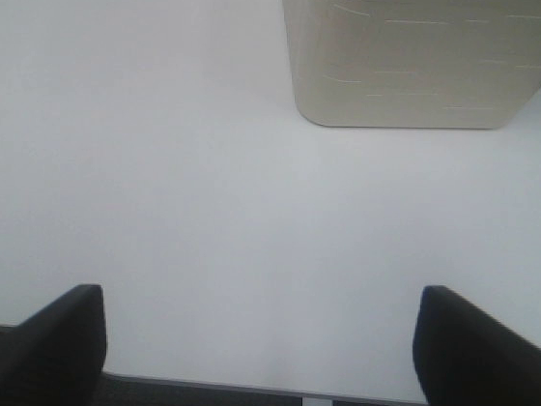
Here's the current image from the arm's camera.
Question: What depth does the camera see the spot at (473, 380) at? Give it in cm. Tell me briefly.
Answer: About 9.5 cm.

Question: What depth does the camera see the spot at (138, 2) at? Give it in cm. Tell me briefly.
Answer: About 53.8 cm.

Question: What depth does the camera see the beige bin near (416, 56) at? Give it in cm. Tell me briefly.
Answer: About 37.3 cm.

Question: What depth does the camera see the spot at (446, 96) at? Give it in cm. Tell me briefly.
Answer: About 41.9 cm.

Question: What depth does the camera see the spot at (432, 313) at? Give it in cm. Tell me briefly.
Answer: About 11.2 cm.

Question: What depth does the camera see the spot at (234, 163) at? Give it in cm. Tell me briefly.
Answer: About 43.2 cm.

